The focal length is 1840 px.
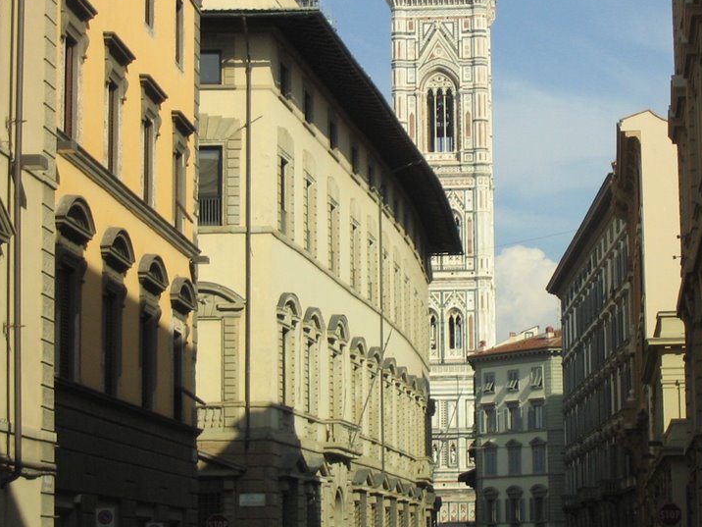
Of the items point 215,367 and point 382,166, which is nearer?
point 215,367

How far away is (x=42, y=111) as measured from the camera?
2374 centimetres

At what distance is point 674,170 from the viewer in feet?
210

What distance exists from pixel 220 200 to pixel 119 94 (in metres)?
15.7

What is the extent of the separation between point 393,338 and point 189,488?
31.4m

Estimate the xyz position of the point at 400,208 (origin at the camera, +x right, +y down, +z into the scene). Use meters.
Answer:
(1.84, -2.04, 68.33)

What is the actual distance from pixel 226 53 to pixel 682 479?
18.2 m

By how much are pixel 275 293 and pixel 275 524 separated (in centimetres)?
558

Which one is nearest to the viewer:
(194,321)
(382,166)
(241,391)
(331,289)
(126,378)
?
(126,378)

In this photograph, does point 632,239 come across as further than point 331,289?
Yes

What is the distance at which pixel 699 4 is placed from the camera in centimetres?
3257

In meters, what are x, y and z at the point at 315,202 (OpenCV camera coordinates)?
(-0.98, -1.66, 50.33)

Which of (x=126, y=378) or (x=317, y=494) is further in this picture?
(x=317, y=494)

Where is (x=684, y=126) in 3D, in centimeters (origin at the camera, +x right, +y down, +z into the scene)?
(767, -315, 4213)

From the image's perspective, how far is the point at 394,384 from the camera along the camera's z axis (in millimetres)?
65419

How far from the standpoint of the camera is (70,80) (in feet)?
88.0

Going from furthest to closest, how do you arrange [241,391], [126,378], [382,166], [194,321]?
[382,166] → [241,391] → [194,321] → [126,378]

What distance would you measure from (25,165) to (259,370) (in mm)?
22126

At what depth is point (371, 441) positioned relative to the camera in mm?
59082

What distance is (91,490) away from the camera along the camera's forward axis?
27429 mm

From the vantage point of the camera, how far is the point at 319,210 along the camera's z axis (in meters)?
50.9

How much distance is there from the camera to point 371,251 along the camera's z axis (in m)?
60.4

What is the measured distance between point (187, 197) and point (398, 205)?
3292 cm
